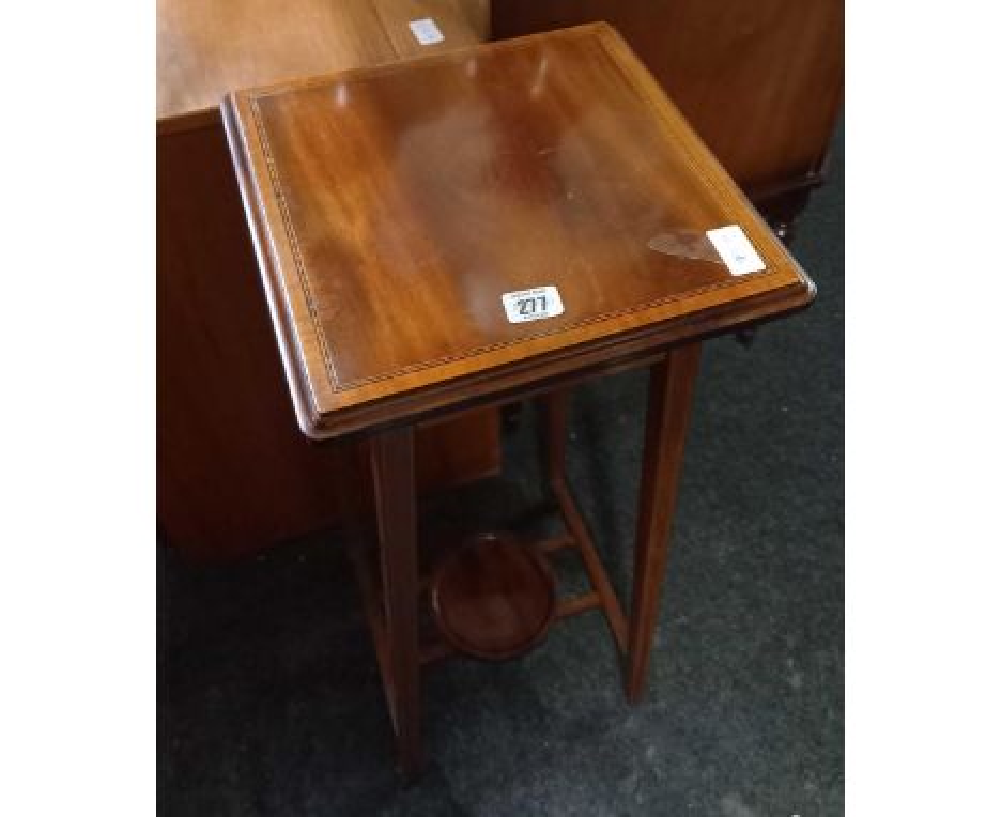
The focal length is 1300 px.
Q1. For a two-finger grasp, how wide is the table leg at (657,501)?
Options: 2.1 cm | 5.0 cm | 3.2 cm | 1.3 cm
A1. 3.2 cm

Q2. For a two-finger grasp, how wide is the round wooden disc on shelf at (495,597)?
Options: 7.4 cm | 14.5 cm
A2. 14.5 cm

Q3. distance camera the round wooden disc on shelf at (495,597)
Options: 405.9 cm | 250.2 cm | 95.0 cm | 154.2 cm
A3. 154.2 cm

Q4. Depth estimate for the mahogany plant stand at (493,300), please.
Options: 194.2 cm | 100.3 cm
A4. 100.3 cm

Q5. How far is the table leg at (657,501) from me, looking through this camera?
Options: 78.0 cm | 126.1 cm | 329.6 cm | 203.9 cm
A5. 126.1 cm

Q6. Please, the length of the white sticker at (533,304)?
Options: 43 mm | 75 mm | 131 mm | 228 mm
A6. 43 mm

